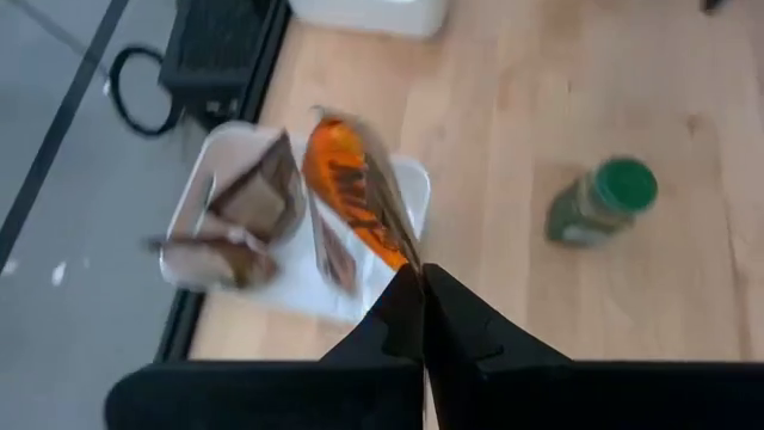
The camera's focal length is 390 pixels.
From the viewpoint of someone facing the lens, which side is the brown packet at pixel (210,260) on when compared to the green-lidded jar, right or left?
Right
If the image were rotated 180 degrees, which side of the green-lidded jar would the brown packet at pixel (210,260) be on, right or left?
Right
